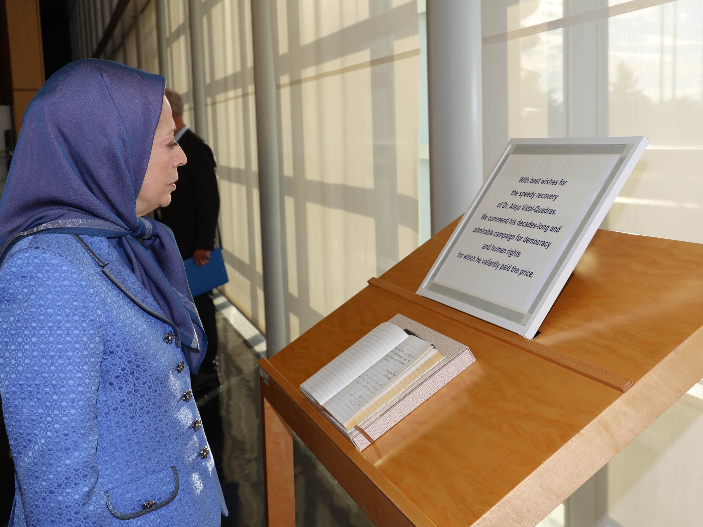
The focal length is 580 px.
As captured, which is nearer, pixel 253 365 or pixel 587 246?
pixel 587 246

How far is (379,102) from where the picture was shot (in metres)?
2.43

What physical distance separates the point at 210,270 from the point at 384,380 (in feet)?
8.37

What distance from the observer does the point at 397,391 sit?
1.02m

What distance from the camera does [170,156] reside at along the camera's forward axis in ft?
3.72

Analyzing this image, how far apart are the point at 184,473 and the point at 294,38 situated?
258 centimetres

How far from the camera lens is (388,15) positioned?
2.29m

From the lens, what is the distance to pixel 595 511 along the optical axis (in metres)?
1.68

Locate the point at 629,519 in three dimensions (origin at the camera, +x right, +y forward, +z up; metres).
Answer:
(0.77, 1.58, -0.71)

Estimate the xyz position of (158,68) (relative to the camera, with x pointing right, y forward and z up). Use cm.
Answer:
(-239, 725, 241)

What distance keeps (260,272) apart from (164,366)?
3.48 metres

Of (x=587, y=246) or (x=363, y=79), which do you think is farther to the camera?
(x=363, y=79)

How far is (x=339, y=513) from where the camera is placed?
7.53 ft

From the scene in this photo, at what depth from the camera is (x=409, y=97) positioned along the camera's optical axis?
2.21 m

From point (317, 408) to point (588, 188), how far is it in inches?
25.9

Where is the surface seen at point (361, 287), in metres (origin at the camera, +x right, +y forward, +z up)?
(0.05, 2.74, -0.12)

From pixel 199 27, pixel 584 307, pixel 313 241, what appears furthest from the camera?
pixel 199 27

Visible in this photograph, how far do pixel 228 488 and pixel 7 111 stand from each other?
309 inches

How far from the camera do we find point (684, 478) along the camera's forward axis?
1427 mm

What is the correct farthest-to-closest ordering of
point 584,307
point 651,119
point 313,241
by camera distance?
point 313,241, point 651,119, point 584,307

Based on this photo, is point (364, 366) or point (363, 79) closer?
point (364, 366)

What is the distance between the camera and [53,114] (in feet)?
3.18

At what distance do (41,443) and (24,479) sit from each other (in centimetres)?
8
